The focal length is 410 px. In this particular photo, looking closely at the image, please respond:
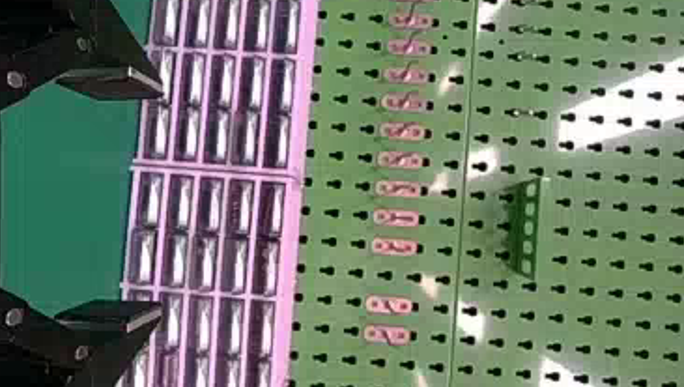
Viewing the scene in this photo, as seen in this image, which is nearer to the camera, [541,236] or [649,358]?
[541,236]

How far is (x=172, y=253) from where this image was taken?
54.1 cm

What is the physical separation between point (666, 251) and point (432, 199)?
408 mm

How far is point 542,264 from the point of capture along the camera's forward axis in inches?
24.47

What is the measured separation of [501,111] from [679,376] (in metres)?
0.537

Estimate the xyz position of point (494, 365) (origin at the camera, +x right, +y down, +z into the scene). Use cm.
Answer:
(25.7, 29.1, 67.6)

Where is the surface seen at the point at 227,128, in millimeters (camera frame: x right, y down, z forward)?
(-157, -89, 551)

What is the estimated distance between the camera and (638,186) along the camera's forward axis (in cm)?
69.3

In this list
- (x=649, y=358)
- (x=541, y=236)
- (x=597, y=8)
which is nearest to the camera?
(x=541, y=236)

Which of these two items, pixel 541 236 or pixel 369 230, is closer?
pixel 541 236

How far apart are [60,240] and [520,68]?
28.77 inches

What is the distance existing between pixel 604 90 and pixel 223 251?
27.15 inches

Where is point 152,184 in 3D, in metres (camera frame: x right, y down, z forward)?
(-0.257, -0.013, 0.543)

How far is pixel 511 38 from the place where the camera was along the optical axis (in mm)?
710

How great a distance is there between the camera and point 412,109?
704 mm

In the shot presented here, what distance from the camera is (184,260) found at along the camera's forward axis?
1.760 feet

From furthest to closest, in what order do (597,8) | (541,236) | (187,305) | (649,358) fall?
(597,8) → (649,358) → (541,236) → (187,305)

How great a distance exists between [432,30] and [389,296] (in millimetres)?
468

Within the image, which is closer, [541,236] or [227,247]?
[227,247]

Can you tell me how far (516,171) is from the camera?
697 mm

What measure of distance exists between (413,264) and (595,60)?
477 mm

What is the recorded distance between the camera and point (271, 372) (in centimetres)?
53.1

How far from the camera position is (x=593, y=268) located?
2.246 ft
